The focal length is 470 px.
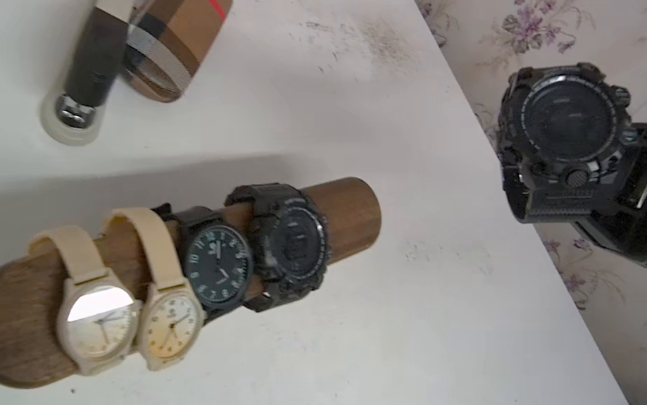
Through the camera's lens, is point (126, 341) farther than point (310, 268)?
No

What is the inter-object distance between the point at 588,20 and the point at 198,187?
1.991 ft

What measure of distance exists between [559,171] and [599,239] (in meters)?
0.077

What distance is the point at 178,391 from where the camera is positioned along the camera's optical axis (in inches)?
11.35

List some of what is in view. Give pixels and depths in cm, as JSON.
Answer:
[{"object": "stand", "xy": [346, 213], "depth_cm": 32.2}]

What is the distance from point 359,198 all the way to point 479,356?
0.807 ft

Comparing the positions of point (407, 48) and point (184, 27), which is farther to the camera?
point (407, 48)

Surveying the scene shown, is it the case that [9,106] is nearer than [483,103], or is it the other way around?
[9,106]

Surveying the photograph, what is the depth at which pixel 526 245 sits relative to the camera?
0.648 m

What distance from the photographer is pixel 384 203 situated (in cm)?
49.5

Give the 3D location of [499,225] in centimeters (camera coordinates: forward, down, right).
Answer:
(62.6, 2.6, 22.0)

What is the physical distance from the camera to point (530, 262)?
635 mm

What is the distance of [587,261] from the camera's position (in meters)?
0.722

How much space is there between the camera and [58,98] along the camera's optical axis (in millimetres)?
304

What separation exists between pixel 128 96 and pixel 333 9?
0.333 m

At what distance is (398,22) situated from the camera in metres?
0.696

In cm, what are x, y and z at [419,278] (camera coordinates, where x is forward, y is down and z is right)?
(47.9, 6.9, 9.2)

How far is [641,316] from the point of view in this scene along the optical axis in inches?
26.97
